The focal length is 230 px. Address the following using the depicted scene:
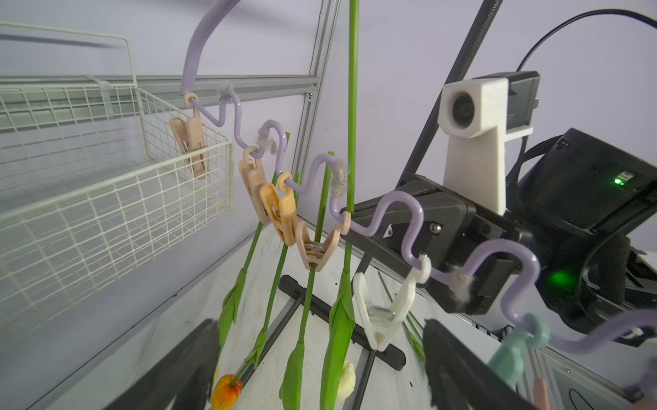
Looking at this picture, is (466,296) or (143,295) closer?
(466,296)

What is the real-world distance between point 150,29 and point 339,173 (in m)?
0.30

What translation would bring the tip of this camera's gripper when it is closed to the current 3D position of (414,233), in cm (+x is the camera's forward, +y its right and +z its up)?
(4.8, 5.7, 3.2)

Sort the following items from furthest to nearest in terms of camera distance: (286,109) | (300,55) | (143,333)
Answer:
(286,109) → (300,55) → (143,333)

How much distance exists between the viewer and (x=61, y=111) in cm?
21.3

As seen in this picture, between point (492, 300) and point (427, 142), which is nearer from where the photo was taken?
point (492, 300)

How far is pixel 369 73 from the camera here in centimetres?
55.5

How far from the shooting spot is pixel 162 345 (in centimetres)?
41.2

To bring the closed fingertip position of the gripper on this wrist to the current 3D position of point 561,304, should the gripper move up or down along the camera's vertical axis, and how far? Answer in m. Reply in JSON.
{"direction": "down", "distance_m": 0.030}

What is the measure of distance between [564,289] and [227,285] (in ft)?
1.81

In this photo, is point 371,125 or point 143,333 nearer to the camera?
point 143,333

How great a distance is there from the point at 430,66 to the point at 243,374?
673 mm

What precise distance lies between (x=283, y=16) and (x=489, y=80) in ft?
1.43

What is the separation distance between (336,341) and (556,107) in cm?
56.0

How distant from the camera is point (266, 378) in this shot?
16.34 inches

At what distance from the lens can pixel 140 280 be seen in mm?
408

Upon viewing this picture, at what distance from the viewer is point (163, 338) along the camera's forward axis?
0.42 m

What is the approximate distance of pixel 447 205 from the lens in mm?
152

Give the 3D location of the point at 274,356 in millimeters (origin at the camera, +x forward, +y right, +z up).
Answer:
(445, -95, -280)

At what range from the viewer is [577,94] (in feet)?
1.35

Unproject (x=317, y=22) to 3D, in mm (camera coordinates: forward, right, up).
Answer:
(531, -14, 390)

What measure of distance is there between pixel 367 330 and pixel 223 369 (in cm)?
37.8

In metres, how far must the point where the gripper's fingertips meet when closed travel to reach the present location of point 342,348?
0.11

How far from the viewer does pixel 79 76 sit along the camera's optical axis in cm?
23.0

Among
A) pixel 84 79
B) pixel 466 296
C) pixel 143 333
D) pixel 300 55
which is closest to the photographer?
pixel 466 296

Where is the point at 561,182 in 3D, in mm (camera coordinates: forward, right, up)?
(174, 180, 14)

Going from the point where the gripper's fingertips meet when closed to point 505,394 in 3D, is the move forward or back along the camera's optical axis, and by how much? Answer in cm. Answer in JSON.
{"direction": "back", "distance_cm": 3.5}
